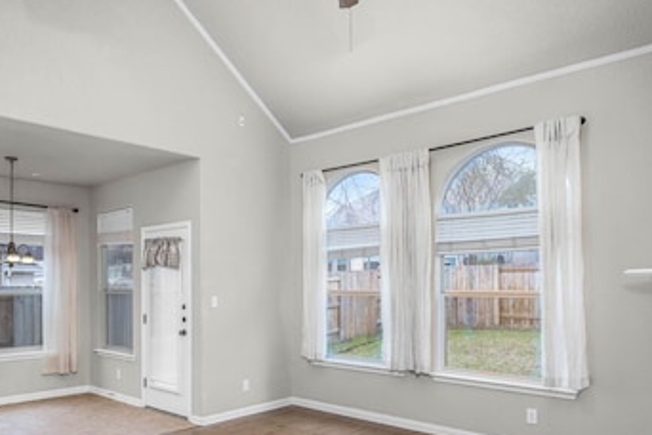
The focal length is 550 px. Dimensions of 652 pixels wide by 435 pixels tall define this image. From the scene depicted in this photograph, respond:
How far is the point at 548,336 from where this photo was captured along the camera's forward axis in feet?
14.7

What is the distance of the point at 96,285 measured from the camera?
7185mm

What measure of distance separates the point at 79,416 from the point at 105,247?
228 centimetres

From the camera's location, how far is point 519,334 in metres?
4.87

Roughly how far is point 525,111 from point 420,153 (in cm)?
99

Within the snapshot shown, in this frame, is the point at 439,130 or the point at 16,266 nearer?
the point at 439,130

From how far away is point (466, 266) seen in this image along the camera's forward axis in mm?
5216

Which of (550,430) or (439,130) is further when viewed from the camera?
(439,130)

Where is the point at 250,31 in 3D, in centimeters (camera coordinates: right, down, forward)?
(-76, -181, 550)

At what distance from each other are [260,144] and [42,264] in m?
3.25

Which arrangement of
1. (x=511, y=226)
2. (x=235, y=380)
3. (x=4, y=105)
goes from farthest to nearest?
(x=235, y=380) → (x=511, y=226) → (x=4, y=105)

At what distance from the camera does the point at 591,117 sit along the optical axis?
4.54m

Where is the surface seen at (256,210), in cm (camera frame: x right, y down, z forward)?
(-83, -6, 635)

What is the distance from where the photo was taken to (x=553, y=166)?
458 centimetres

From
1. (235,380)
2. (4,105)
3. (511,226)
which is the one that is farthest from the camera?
(235,380)

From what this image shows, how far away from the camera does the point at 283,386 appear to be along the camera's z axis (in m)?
6.37

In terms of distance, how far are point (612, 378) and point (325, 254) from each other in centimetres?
302

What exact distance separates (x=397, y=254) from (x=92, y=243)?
14.1 feet

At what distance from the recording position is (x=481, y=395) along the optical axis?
4895 millimetres

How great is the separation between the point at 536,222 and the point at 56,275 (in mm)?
5685

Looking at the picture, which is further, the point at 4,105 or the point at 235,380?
the point at 235,380

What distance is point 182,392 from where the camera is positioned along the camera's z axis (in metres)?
5.76

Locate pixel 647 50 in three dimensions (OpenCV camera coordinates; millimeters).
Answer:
(2371, -1218, 4337)
